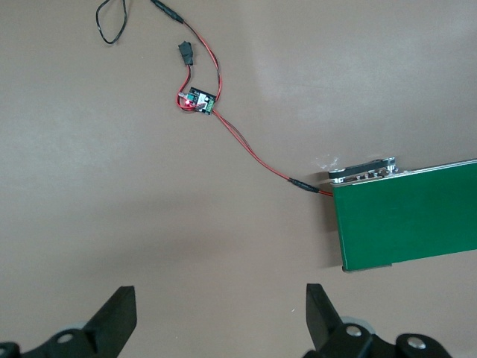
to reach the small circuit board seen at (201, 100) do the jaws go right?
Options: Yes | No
No
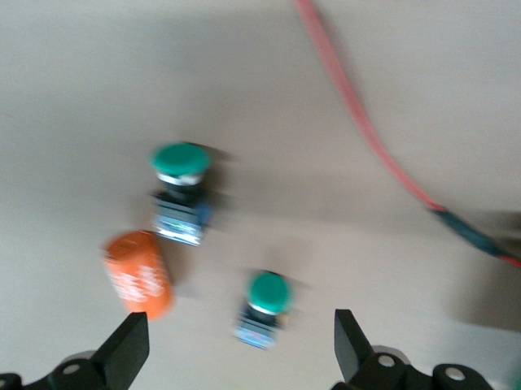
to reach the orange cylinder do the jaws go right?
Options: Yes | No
No
